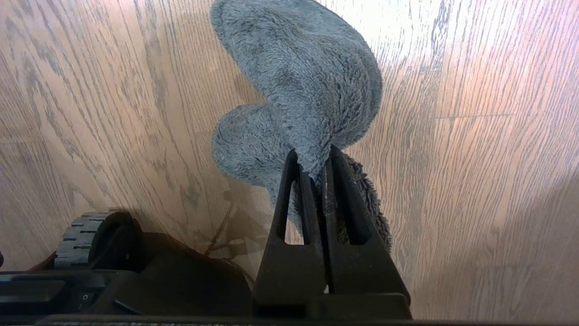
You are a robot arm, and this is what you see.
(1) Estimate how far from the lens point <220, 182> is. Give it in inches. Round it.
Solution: about 20 in
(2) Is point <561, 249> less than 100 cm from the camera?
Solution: yes
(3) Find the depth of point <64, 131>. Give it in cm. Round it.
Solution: about 46 cm
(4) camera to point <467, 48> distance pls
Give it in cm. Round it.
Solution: about 41 cm
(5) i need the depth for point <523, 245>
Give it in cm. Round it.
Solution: about 57 cm
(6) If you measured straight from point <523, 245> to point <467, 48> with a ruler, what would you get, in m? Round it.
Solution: about 0.42 m
